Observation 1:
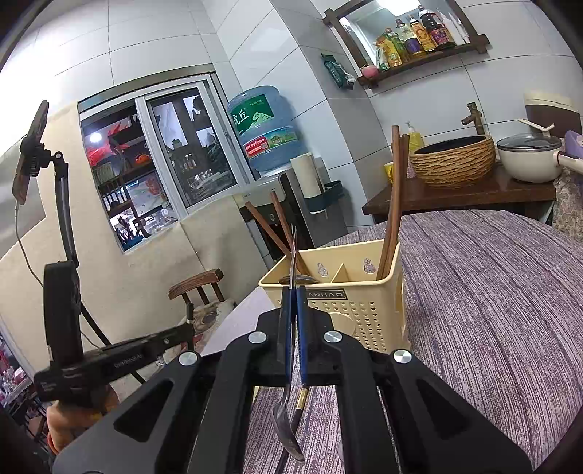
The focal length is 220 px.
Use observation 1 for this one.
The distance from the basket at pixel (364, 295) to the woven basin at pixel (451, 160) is 66.1 centimetres.
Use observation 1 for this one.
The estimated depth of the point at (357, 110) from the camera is 92.2 centimetres.
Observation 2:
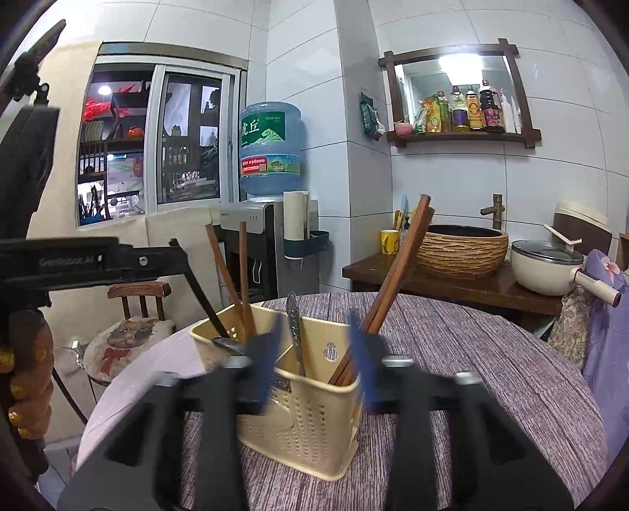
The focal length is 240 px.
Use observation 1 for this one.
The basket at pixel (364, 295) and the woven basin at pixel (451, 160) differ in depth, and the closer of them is the basket.
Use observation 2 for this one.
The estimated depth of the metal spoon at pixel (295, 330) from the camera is 19.3 centimetres.
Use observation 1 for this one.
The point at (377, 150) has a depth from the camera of 99.9 centimetres.
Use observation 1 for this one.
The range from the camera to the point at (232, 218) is 106.4 centimetres.
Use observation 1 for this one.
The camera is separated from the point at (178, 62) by 83.5 centimetres.
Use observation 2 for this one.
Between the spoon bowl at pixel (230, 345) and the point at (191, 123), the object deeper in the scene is the point at (191, 123).
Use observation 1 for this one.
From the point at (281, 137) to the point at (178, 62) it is 79.7 centimetres.
